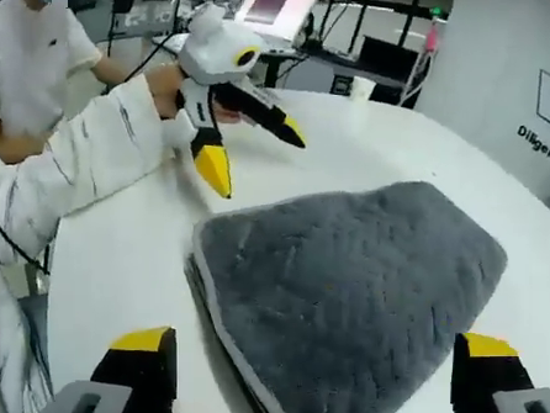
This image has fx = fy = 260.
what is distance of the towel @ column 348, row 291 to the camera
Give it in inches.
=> 6.9
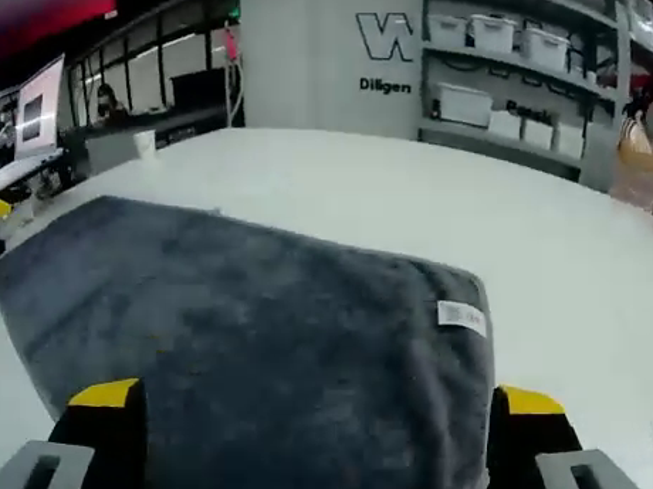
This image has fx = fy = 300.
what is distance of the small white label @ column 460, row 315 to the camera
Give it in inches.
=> 9.9
